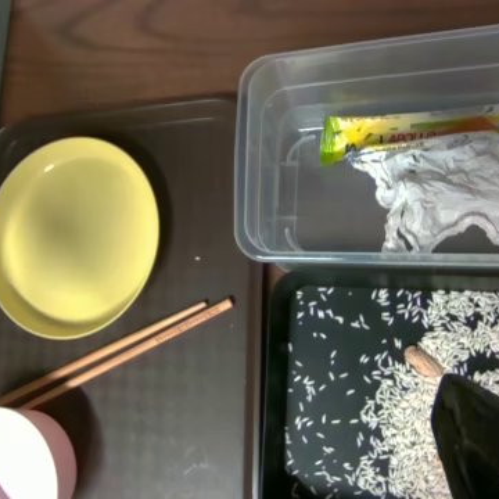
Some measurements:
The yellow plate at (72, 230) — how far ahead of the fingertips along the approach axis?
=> 32.0 centimeters
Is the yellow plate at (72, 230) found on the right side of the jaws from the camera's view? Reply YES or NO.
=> NO
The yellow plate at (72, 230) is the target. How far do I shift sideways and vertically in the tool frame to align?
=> left by 12.7 centimeters; down by 9.1 centimeters
